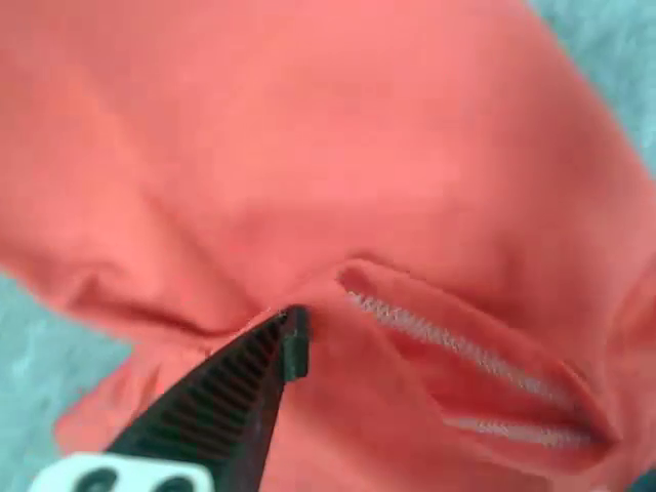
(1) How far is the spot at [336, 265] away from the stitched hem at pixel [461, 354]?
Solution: I get 4.5 cm.
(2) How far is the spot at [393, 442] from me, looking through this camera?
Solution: About 13.9 cm from the camera.
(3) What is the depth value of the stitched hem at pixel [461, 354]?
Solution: The camera is 13.7 cm from the stitched hem at pixel [461, 354].
